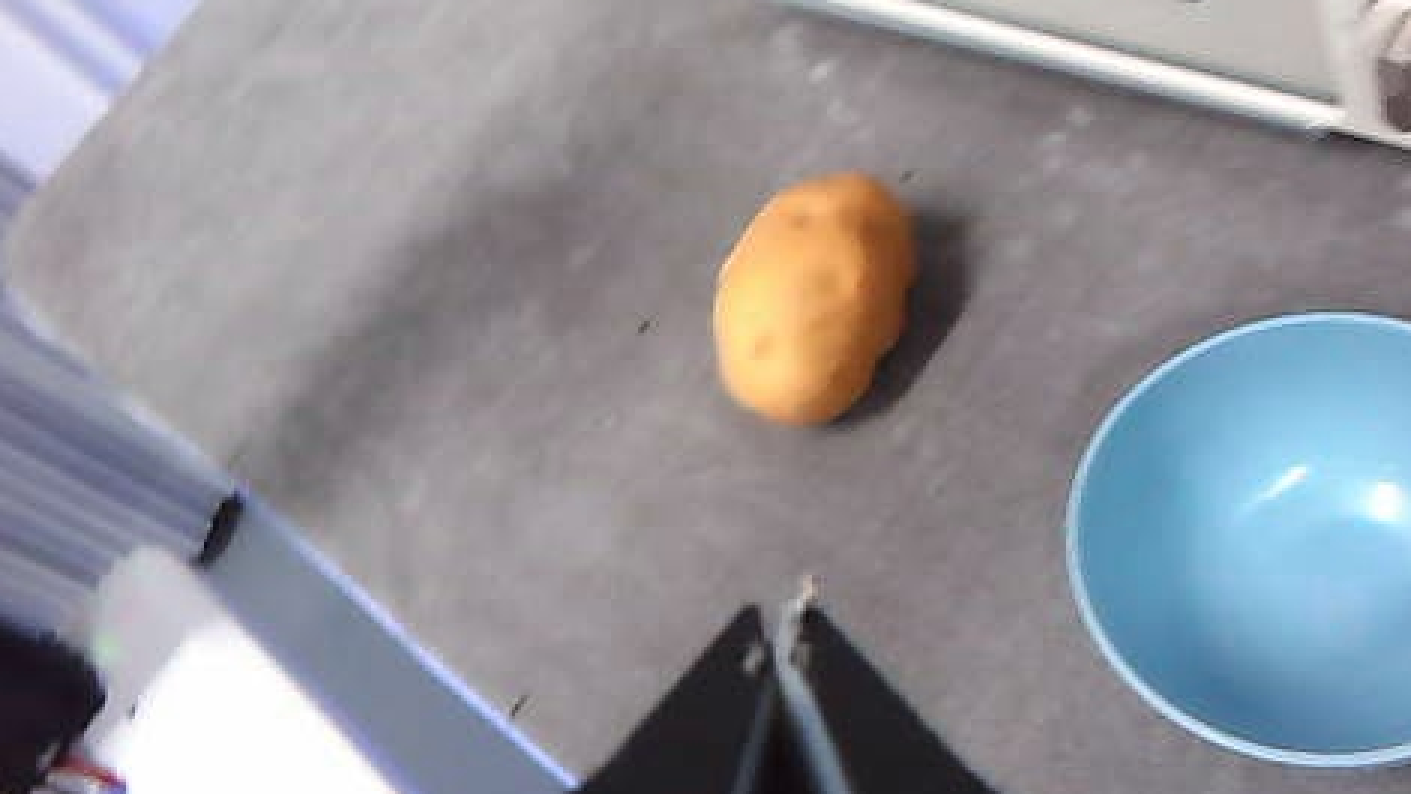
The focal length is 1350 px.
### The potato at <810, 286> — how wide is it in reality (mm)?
about 63 mm

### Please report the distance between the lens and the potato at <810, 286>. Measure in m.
about 0.449 m

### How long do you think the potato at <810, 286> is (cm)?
about 9.1 cm

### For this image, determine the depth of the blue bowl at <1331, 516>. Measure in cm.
about 38.8 cm

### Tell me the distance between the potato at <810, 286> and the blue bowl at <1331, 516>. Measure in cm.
about 17.5 cm

